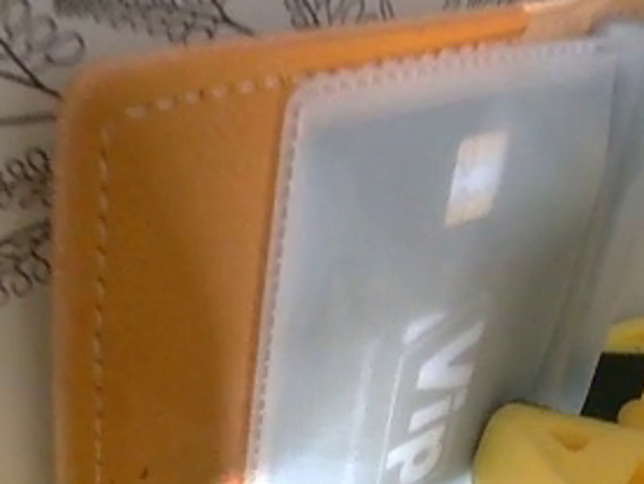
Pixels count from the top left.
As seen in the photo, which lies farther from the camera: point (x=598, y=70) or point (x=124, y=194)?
point (x=598, y=70)
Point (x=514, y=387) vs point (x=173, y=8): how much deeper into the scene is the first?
approximately 58 mm
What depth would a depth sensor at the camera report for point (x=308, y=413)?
approximately 108 mm
